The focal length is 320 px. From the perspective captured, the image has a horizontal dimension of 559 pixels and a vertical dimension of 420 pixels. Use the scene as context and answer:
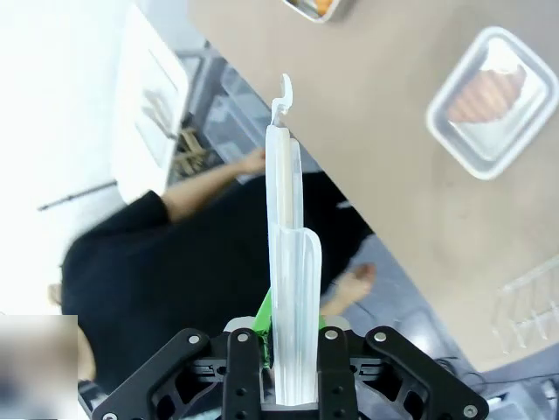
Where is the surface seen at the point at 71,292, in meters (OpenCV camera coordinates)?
(-0.399, 0.155, 0.505)

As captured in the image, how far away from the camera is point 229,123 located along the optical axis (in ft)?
7.310

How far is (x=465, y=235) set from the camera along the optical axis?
0.473 m

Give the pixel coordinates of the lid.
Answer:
[290,289]

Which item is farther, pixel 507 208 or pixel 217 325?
pixel 217 325

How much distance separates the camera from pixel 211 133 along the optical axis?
2442 millimetres

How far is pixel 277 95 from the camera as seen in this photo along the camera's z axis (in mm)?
670

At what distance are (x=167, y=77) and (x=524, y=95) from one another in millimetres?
1059

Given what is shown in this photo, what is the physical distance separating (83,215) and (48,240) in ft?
1.587

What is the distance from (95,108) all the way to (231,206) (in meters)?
1.976

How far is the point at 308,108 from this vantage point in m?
0.622

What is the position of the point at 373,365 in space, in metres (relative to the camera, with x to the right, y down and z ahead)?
(0.033, 0.054, 0.099)

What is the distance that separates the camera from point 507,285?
0.435 metres

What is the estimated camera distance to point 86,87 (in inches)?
70.55

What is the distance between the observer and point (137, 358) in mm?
478

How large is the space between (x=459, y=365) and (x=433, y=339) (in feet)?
0.821

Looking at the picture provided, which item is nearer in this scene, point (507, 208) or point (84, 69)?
point (507, 208)

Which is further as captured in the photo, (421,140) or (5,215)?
(5,215)
